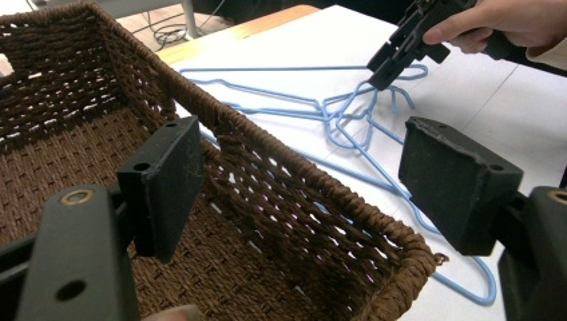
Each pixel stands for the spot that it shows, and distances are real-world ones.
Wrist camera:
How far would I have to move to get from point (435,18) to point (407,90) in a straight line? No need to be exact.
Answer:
roughly 15 cm
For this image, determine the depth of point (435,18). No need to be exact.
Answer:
roughly 29 cm
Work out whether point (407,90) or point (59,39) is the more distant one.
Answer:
point (407,90)
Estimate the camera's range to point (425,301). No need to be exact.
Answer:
roughly 22 cm
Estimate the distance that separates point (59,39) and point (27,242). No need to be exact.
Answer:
roughly 32 cm
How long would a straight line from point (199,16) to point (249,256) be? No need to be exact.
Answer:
roughly 232 cm
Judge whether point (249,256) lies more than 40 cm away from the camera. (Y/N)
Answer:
N
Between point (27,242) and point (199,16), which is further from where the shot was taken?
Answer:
point (199,16)
